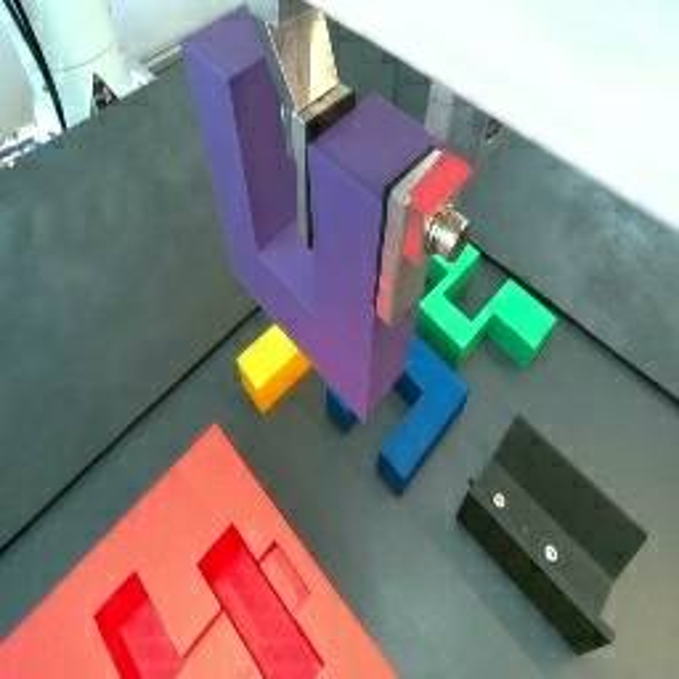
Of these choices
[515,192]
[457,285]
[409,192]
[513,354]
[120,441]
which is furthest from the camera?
[515,192]

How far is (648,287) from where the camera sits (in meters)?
0.467

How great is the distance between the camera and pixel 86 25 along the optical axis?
0.458 metres

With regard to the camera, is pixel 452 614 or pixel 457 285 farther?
pixel 457 285

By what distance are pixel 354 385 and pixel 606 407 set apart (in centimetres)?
35.6

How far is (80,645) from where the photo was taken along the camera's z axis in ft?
0.934

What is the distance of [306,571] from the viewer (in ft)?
1.001

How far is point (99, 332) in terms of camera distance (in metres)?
0.398

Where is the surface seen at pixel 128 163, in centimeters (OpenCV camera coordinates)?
(-19.9, -13.2, 40.5)

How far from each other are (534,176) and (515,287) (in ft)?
0.504

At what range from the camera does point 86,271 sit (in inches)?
15.35

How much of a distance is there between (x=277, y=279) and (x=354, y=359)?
0.052 metres

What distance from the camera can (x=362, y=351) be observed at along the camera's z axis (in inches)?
6.93

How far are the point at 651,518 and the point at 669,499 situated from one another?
0.085 feet

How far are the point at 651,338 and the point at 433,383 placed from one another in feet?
0.821

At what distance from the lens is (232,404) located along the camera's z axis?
433 mm

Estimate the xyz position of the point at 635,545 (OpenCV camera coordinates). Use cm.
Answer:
(24.6, 12.3, 33.3)

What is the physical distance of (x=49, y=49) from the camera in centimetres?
45.0

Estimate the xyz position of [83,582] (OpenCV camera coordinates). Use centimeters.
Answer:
(-18.3, 13.3, 30.4)

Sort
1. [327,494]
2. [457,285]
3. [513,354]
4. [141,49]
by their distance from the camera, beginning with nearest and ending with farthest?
[327,494] < [513,354] < [457,285] < [141,49]

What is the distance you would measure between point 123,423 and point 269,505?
183 millimetres

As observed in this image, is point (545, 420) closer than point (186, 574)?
No

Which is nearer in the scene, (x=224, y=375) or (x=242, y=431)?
(x=242, y=431)
